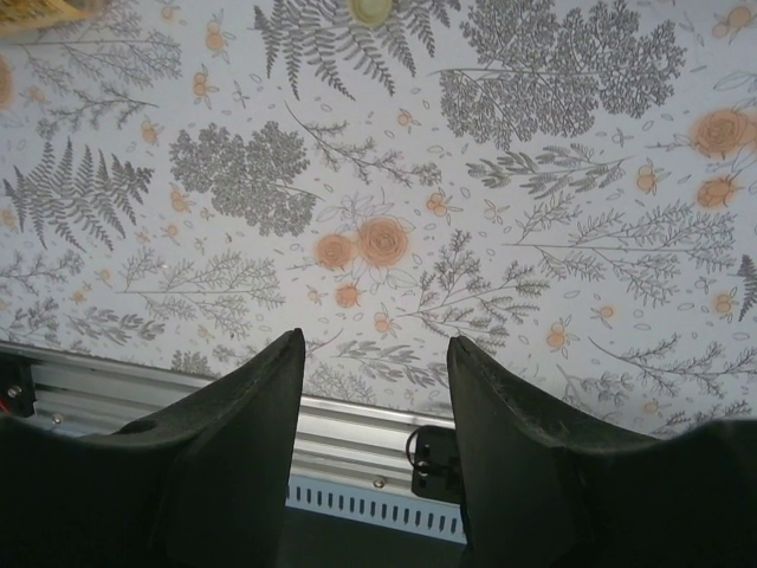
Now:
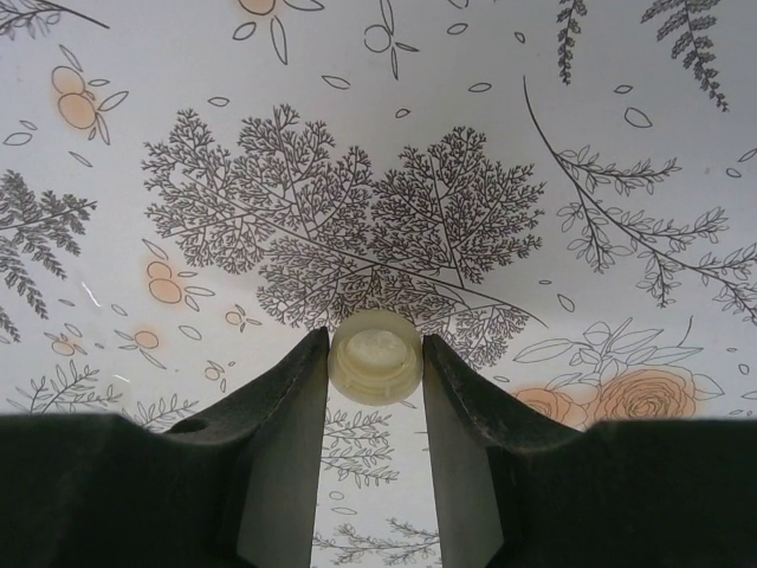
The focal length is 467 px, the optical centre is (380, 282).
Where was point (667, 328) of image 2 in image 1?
[375, 194]
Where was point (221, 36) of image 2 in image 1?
[191, 103]
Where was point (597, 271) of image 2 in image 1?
[335, 171]
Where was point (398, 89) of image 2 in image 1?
[246, 111]
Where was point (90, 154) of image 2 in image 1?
[152, 151]
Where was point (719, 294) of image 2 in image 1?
[388, 174]
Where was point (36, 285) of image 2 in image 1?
[132, 209]
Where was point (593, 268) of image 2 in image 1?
[333, 170]
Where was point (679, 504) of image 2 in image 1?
on the gripper
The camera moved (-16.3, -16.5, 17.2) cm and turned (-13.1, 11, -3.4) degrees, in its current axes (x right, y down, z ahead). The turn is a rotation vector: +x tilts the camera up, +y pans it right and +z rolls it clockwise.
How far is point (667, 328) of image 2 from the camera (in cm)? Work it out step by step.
Same point in image 1: (375, 194)
Lens distortion: small
Without the rotation = (375, 194) rotated by (13.1, -11, 3.4) degrees = (289, 70)
Disparity in x = 289 − 667 = -378 px
Pixels from centre = 289 − 380 = -91 px
Depth = (focal length × move right − pixels from centre × move ahead) ÷ disparity = (467 × (-16.3) − (-91) × 17.2) ÷ (-378) = (-7612.1 − (-1565.2)) ÷ (-378) = -6046.9 ÷ (-378) = 16.0 cm
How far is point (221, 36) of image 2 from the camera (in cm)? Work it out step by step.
Same point in image 1: (191, 103)
Lens distortion: small
Without the rotation = (191, 103) rotated by (13.1, -11, 3.4) degrees = (57, -82)
Disparity in x = 57 − 221 = -164 px
Pixels from centre = 57 − 380 = -323 px
Depth = (focal length × move right − pixels from centre × move ahead) ÷ disparity = (467 × (-16.3) − (-323) × 17.2) ÷ (-164) = (-7612.1 − (-5555.6)) ÷ (-164) = -2056.5 ÷ (-164) = 12.5 cm
